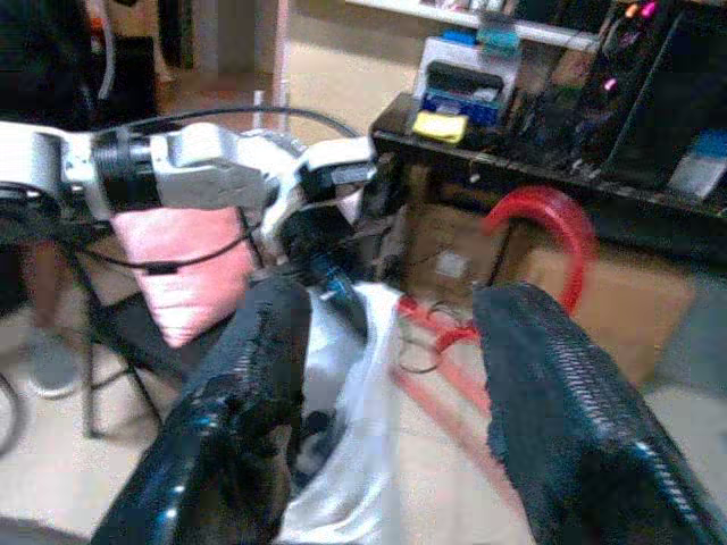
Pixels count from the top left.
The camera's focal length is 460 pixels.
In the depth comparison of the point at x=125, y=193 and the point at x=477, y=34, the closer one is the point at x=125, y=193.
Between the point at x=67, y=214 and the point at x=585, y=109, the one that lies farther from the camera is the point at x=585, y=109.
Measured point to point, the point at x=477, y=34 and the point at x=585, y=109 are 0.329 m apart.
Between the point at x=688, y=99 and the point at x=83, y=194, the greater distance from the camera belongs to the point at x=688, y=99.
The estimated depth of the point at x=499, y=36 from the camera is 1.107 m.
